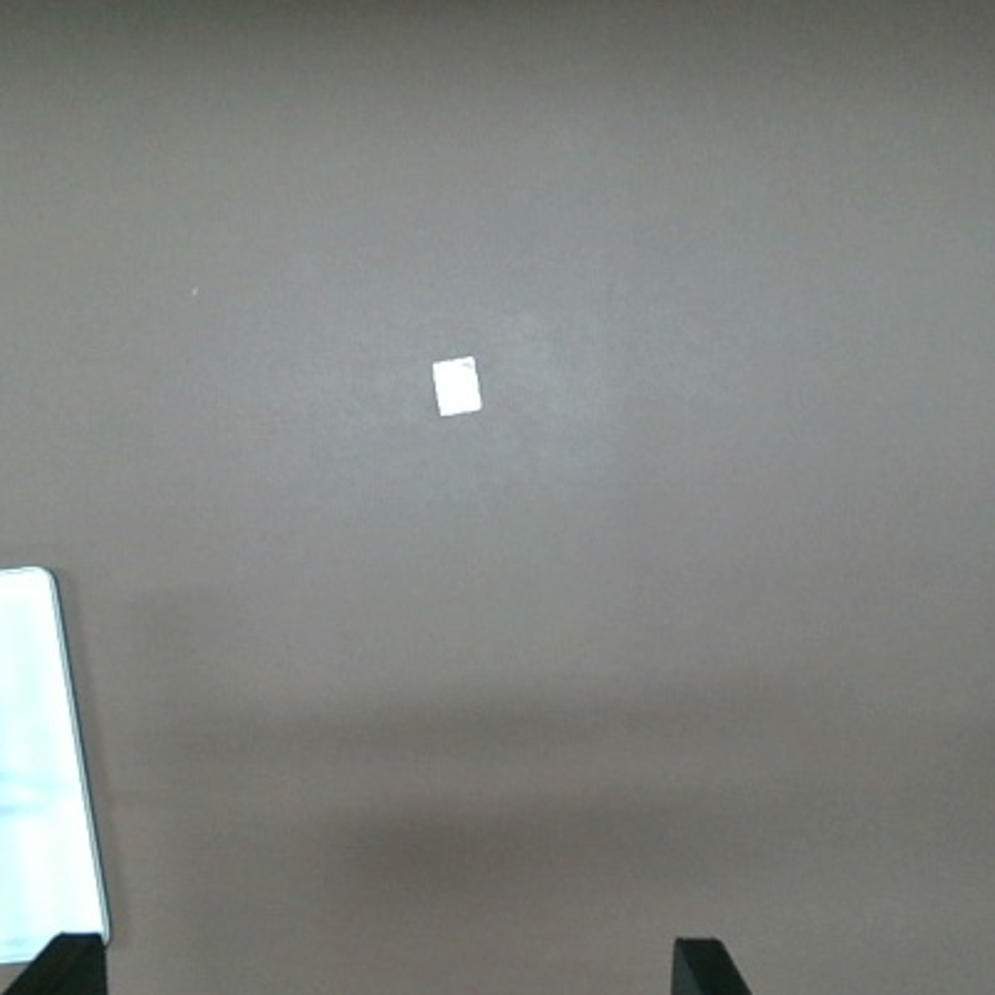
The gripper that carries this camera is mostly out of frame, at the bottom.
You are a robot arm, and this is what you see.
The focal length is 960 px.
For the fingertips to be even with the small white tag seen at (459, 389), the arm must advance 0.41 m.
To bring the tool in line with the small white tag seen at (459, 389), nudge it right.
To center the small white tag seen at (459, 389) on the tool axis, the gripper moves 0.01 m to the right and 0.15 m up.
